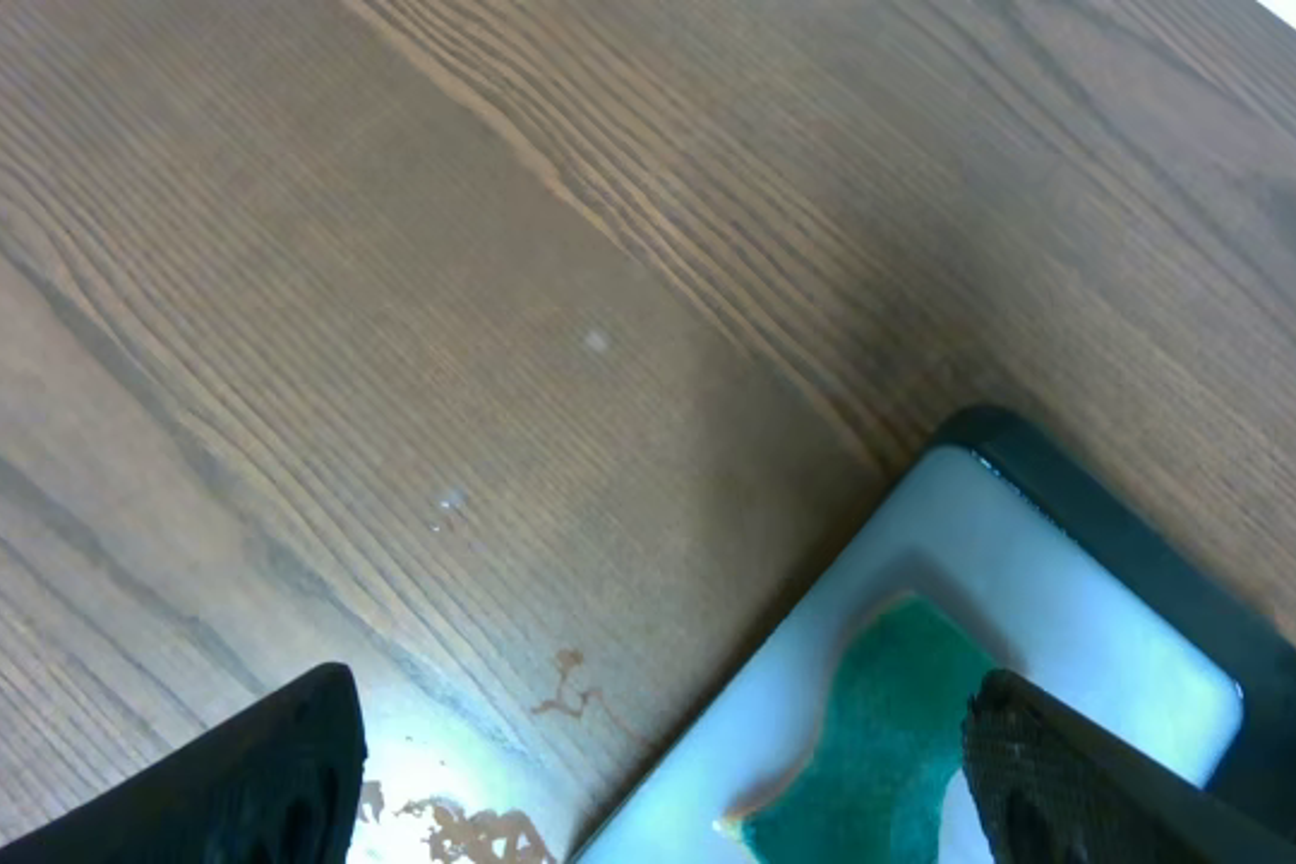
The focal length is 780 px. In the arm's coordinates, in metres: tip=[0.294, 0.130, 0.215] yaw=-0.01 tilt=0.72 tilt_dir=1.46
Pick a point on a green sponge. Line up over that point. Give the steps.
Green sponge: at (855, 814)
Spot straight below the gripper: (609, 662)
Offset right in the picture ≈ 0.088 m
Offset up in the picture ≈ -0.051 m
Picture right, in the arm's axes = (cos(yaw), sin(yaw)) = (cos(-0.01), sin(-0.01)) = (1.000, -0.010)
Picture up, in the arm's axes = (-sin(yaw), cos(yaw)) = (0.010, 1.000)
Move = offset right × picture right + offset up × picture up = 0.088 × (1.000, -0.010) + (-0.051) × (0.010, 1.000) = (0.087, -0.052) m
Goal = tip + move = (0.294, 0.130) + (0.087, -0.052) = (0.381, 0.078) m
Length of the move = √(0.087² + (-0.052)²) = 0.101 m
Lined up before moving (within 0.02 m)? 0.101 ≥ 0.02, so no
